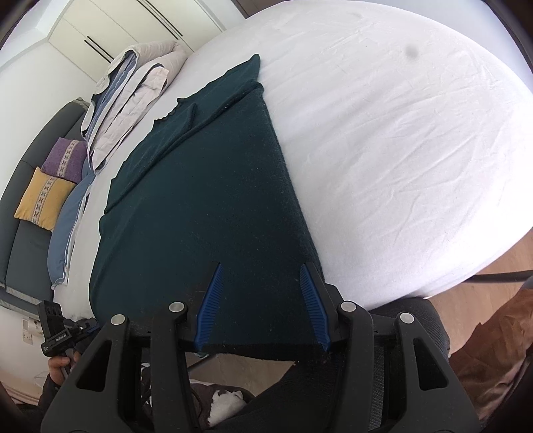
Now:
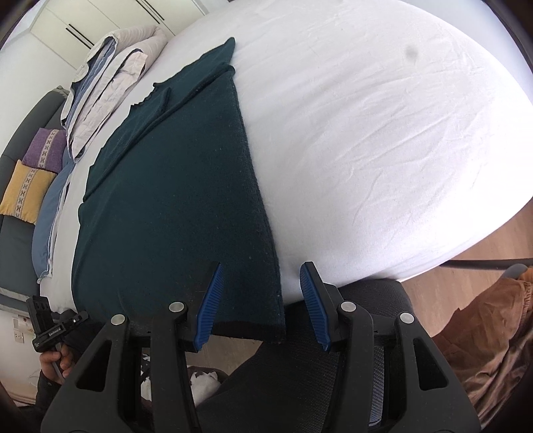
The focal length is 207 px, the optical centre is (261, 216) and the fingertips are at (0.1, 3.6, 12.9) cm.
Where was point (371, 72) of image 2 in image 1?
[401, 91]
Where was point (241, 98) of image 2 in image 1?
[273, 116]
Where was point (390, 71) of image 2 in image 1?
[419, 90]
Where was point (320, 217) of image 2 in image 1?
[363, 238]
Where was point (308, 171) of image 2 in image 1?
[350, 194]
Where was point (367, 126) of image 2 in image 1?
[403, 147]
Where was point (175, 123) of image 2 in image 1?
[204, 138]
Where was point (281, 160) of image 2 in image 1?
[322, 182]
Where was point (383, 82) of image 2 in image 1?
[413, 102]
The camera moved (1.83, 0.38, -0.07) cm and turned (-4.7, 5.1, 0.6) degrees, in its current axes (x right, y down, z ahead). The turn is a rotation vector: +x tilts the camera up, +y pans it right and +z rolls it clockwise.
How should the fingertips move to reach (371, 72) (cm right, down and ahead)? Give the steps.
Match in image 1: (401, 91)
Lens distortion: too large to triangulate
Depth by eye ~ 15.3 cm
Right of the camera ~ 11.5 cm
Down from the camera ~ -15.0 cm
Offset = (right, down, depth) - fingertips = (11.5, -15.0, 15.3) - (0.1, 3.6, 12.9) = (11.4, -18.6, 2.4) cm
Between the fingers? no
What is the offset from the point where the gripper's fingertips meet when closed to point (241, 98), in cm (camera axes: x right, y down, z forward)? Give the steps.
Match in image 1: (273, 116)
Lens distortion: too large to triangulate
Depth by eye ~ 22.9 cm
Right of the camera ~ -2.5 cm
Down from the camera ~ -14.8 cm
Offset = (right, down, depth) - fingertips = (-2.5, -14.8, 22.9) - (0.1, 3.6, 12.9) = (-2.6, -18.4, 10.0) cm
Between the fingers? no
